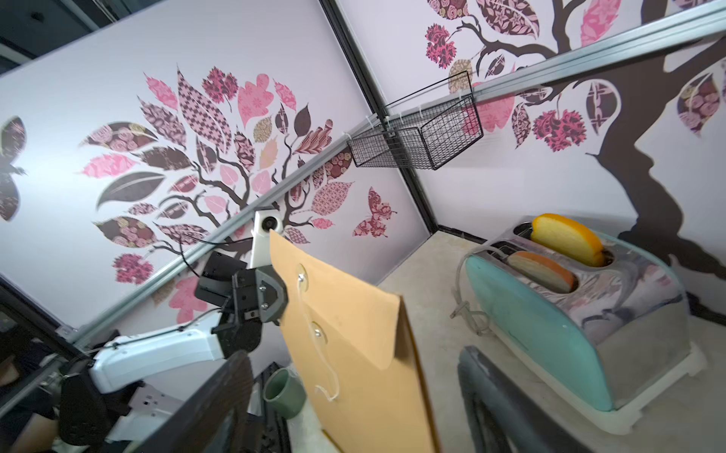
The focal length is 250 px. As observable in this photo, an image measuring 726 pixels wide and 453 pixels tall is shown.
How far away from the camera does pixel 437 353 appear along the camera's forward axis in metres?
0.585

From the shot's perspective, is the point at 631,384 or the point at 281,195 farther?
the point at 281,195

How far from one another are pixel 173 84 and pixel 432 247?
0.885 meters

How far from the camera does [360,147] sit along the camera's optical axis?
32.82 inches

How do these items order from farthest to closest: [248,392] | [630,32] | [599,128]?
[599,128], [630,32], [248,392]

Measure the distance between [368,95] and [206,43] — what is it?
46.4 cm

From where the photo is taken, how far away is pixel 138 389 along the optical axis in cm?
42.9

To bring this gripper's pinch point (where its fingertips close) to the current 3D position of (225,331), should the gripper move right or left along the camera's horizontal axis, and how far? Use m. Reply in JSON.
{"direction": "left", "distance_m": 0.194}

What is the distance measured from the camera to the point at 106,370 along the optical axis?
1.231 ft

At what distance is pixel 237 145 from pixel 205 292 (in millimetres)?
457

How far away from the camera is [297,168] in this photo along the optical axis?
0.797m

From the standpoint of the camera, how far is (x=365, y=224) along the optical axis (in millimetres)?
922

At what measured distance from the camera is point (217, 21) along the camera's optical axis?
66.1 centimetres

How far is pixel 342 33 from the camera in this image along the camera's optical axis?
30.28 inches

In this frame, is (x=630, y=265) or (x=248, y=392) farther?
(x=630, y=265)

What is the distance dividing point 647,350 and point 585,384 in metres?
0.084

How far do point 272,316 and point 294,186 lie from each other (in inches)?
20.35

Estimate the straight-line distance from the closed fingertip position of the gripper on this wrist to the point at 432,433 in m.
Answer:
0.048

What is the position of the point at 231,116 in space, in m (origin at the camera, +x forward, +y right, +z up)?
(0.707, -0.340, 0.264)

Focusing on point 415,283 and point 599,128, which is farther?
point 415,283

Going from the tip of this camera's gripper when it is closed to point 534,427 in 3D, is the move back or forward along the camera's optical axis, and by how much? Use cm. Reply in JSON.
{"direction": "back", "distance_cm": 3.6}

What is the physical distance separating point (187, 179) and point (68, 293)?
378 millimetres

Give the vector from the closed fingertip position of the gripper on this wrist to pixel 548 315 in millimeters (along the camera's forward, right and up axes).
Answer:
(258, 269, -76)

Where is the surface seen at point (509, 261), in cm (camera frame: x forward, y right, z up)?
(42.9, 26.3, -6.9)

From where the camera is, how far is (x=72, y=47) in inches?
22.20

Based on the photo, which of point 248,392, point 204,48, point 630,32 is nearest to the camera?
point 248,392

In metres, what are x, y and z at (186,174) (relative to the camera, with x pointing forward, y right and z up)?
(0.687, -0.451, 0.108)
